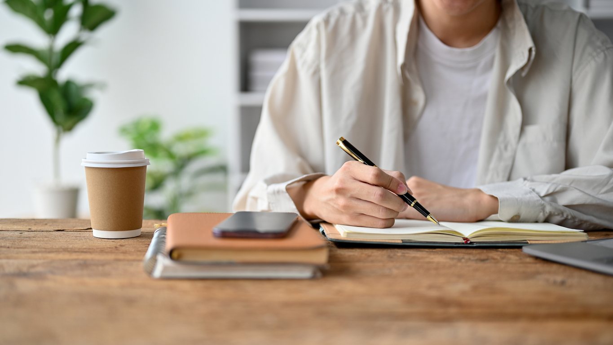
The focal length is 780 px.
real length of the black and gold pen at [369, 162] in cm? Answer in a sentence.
The maximum extent of the black and gold pen at [369, 162] is roughly 16.1 cm.
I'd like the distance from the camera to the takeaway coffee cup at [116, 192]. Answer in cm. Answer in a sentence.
The depth of the takeaway coffee cup at [116, 192] is 88.2 cm.
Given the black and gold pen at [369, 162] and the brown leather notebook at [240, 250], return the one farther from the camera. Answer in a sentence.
From the camera's viewpoint, the farther of the black and gold pen at [369, 162] and the brown leather notebook at [240, 250] is the black and gold pen.
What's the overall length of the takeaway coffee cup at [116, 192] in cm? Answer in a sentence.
A ruler laid along the takeaway coffee cup at [116, 192] would read about 9.8 cm.
